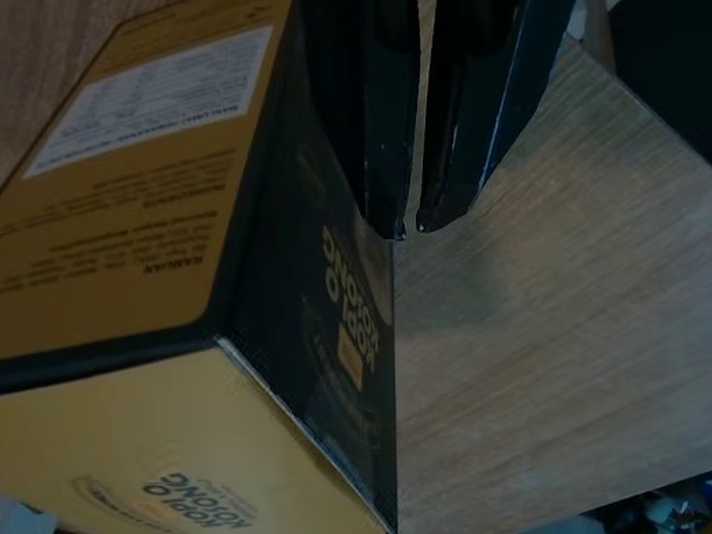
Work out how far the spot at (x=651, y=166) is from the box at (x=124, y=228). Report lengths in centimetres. 21.0 centimetres
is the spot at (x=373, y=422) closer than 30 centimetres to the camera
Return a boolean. true
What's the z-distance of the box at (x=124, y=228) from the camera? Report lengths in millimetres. 109 millimetres
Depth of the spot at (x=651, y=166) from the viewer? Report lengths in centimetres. 23.0 centimetres
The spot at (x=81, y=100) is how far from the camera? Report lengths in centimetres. 15.6 centimetres
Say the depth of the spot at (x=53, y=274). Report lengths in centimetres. 10.7 centimetres
